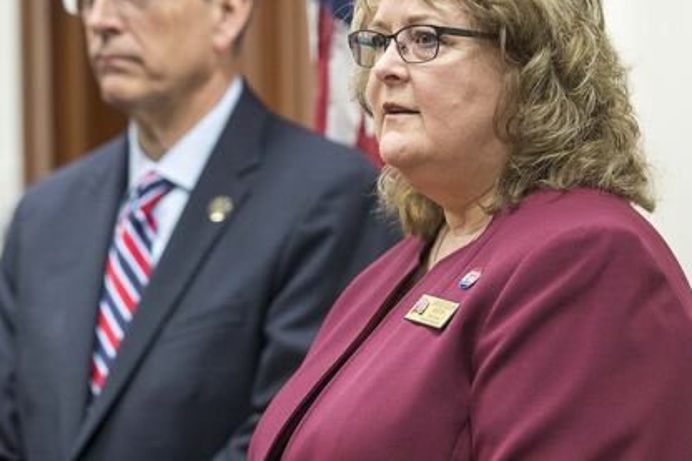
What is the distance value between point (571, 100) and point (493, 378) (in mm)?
545

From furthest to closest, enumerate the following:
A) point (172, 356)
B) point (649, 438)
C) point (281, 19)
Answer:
1. point (281, 19)
2. point (172, 356)
3. point (649, 438)

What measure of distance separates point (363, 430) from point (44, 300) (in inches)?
97.4

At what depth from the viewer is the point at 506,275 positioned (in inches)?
148

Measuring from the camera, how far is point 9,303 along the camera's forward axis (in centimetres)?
648

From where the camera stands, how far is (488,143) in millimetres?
4119

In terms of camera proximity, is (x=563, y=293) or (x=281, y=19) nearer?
(x=563, y=293)

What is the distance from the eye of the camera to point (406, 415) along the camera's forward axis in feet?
12.4

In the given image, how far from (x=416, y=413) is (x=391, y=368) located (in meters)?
0.16

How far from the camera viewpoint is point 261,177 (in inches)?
238

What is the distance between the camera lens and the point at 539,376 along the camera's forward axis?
141 inches

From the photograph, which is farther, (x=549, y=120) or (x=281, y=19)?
(x=281, y=19)

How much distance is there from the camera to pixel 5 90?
9.16 metres

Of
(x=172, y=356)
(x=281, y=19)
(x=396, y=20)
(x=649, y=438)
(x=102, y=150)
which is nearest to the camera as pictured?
(x=649, y=438)

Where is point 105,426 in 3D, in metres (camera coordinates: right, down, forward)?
(-0.46, 0.37, 5.78)

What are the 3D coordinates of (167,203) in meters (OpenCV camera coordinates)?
(-0.37, -0.05, 6.24)

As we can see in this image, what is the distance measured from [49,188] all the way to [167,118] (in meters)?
0.40

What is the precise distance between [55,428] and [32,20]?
306 centimetres

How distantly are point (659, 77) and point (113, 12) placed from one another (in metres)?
1.29

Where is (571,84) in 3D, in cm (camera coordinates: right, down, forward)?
(30, -20, 406)

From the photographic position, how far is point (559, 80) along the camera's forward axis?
4.06 m

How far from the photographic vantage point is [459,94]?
407cm
